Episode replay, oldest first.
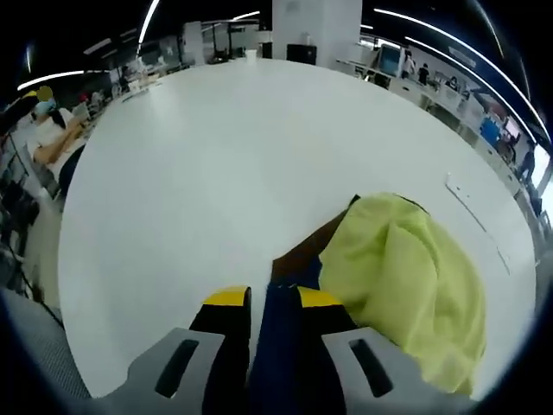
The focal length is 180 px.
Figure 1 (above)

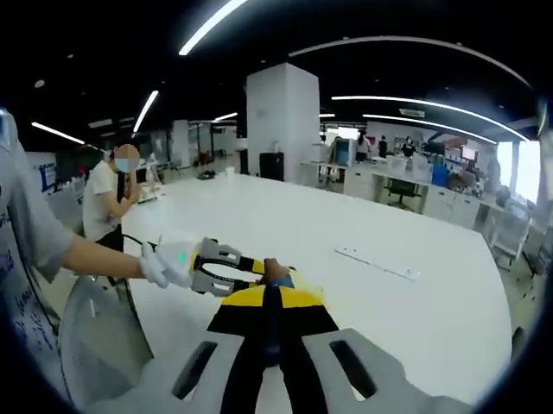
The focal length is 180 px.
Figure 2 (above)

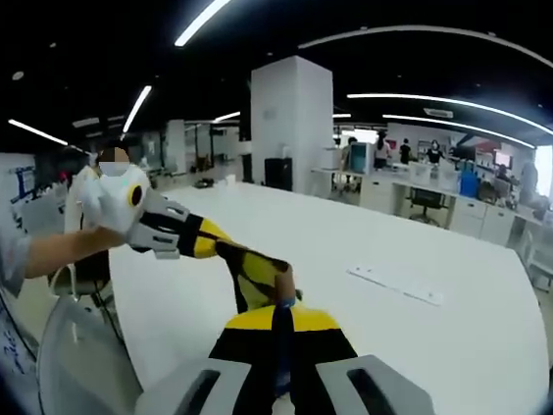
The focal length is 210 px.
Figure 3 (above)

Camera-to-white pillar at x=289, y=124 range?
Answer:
2.946 m
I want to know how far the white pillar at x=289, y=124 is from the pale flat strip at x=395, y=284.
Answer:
2.878 m
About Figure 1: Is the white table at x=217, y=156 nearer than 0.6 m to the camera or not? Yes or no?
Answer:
yes
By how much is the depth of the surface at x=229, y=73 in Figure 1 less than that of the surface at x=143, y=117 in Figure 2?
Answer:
3.949 m
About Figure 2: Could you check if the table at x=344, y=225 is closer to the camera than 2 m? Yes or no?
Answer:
yes
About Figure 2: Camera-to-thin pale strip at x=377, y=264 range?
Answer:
0.473 m
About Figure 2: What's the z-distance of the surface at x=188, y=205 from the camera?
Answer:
1.005 m
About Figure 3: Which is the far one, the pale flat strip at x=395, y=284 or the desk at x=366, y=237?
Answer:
the desk
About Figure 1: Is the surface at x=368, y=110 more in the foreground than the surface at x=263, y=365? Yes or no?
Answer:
no
